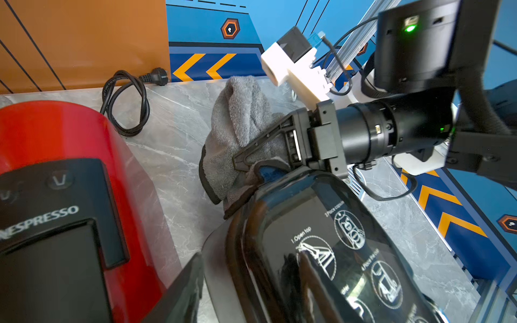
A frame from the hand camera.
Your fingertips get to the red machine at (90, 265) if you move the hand 0.09m to the left, 0.01m down and 0.00m forward.
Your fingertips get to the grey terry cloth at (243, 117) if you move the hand 0.01m to the left, 0.04m up and 0.12m forward.
